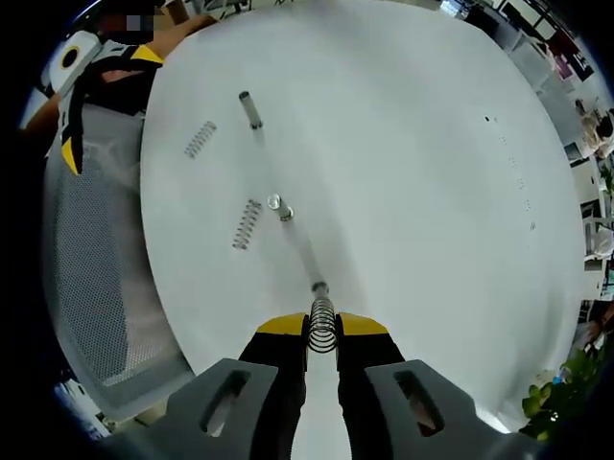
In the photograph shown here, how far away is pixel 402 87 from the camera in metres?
0.232

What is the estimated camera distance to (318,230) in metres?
0.207

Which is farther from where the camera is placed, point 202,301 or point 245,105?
point 202,301

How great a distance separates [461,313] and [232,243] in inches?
11.59

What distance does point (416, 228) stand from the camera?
0.683 ft

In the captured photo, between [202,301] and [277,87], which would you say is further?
[277,87]

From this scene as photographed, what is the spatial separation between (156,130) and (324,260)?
1.062ft

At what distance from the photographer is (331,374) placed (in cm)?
18.9

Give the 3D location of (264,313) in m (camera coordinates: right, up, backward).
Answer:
(-0.054, -0.092, -0.197)

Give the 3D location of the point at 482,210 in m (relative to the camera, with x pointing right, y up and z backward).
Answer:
(0.230, 0.023, -0.212)

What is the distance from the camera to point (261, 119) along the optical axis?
0.730ft

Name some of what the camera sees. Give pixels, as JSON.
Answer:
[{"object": "mesh chair", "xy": [106, 288]}, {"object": "spring", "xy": [322, 311]}]

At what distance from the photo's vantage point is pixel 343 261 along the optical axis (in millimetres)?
204

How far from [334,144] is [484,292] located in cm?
28.4

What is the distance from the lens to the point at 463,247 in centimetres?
20.6

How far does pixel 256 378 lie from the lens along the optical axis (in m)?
0.050

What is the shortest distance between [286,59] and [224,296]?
344 mm
